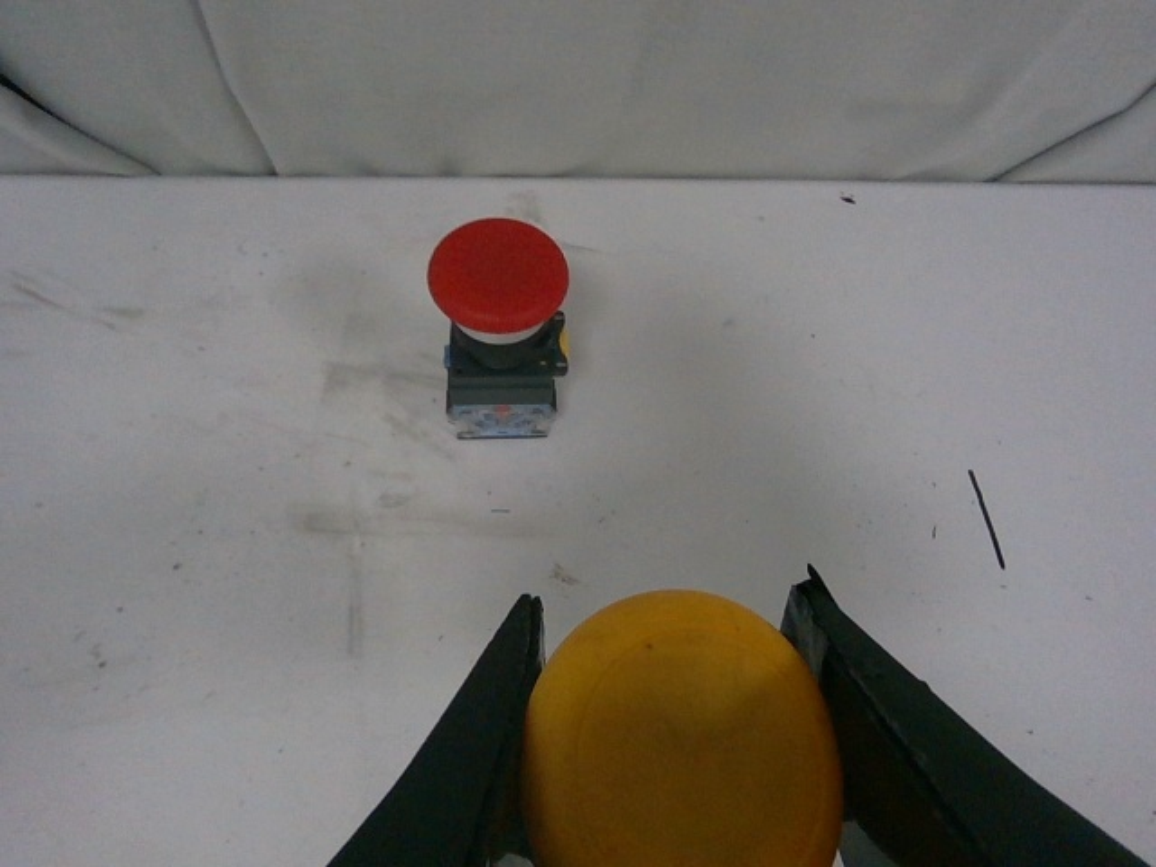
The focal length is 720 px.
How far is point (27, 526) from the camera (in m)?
0.230
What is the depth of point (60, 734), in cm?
20.4
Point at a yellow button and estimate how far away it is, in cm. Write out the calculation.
Location: (680, 745)
Endpoints: (526, 728), (831, 728)
Apparent size = 831 - 526 = 305 px
Physical size ~ 3.4 cm
Distance from the camera = focal length * physical size / apparent size = 720 * 3.4 / 305 = 8.0 cm
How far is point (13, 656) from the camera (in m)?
0.213
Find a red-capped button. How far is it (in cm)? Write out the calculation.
Location: (499, 275)
Endpoints: (428, 276), (568, 276)
Apparent size = 568 - 428 = 140 px
Physical size ~ 3.8 cm
Distance from the camera = focal length * physical size / apparent size = 720 * 3.8 / 140 = 19.5 cm
